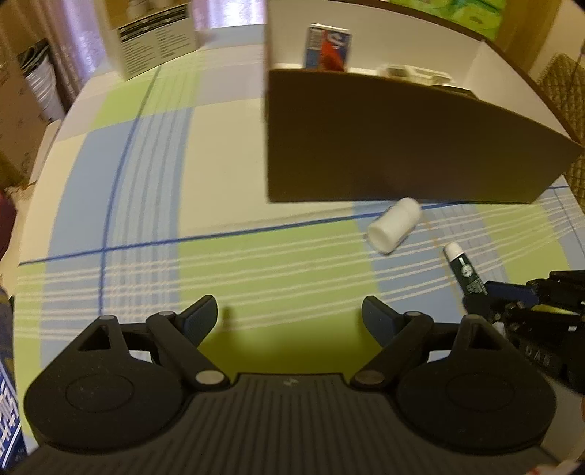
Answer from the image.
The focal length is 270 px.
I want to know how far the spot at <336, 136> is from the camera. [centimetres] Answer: Approximately 16.2 centimetres
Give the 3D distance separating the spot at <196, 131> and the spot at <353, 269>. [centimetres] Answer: Approximately 20.8 centimetres
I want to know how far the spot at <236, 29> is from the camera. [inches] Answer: Approximately 16.0 inches
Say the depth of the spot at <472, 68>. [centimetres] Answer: Approximately 31.3 centimetres
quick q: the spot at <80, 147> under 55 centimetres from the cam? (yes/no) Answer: Yes
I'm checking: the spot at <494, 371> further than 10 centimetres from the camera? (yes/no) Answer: No
